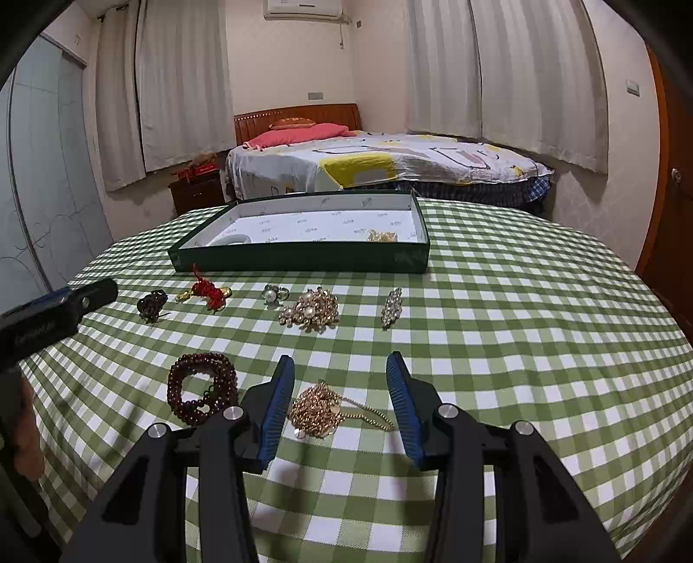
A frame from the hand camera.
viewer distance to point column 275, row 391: 9 cm.
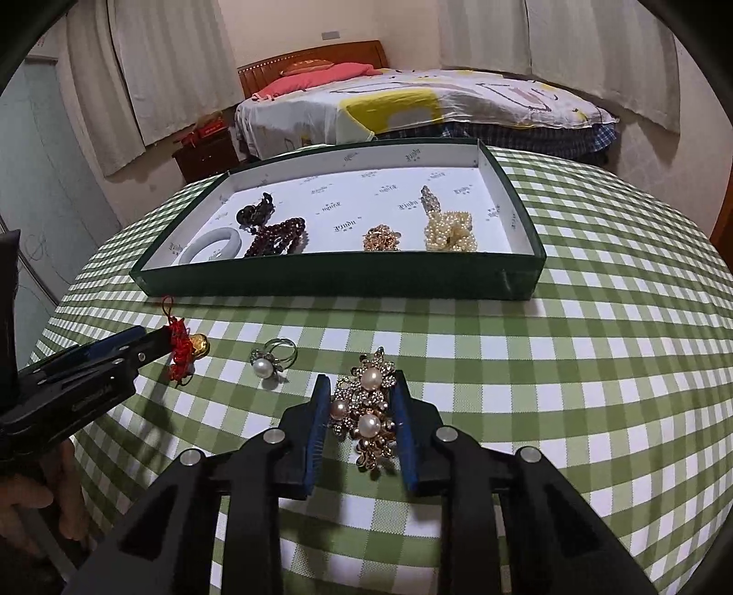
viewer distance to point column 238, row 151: 188 cm.
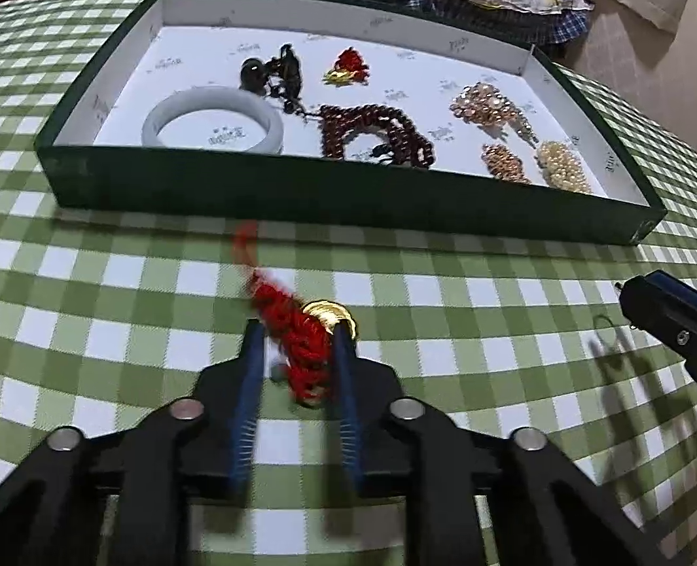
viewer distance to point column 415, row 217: 16 cm.
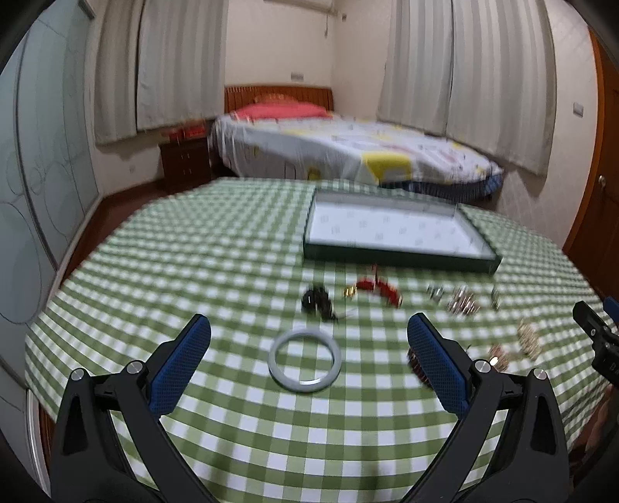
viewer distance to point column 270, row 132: 107 cm.
